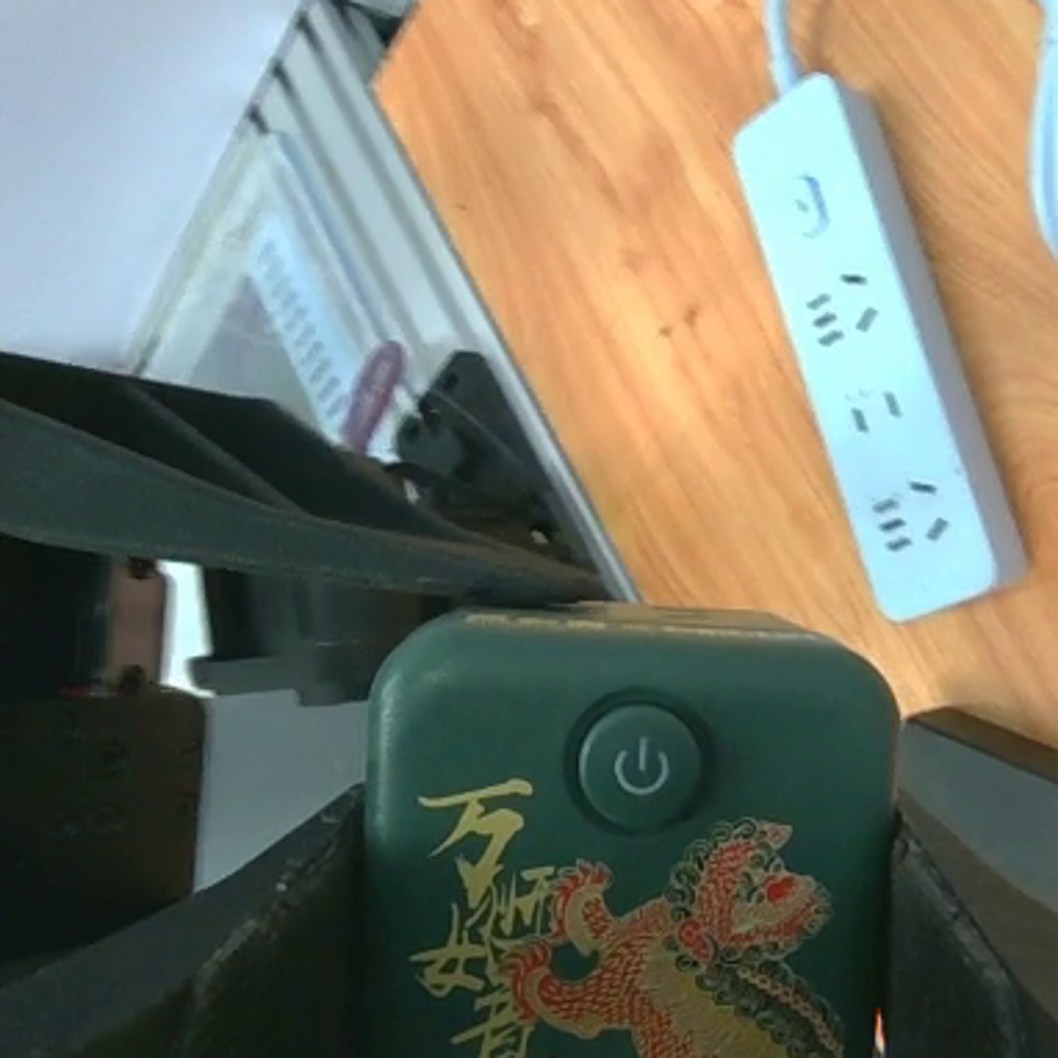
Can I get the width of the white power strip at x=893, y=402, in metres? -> 0.047 m
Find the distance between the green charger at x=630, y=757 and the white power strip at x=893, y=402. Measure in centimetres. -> 27.3 cm
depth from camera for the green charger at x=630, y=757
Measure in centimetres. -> 12.2 cm
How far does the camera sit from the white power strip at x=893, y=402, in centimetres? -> 37.1 cm
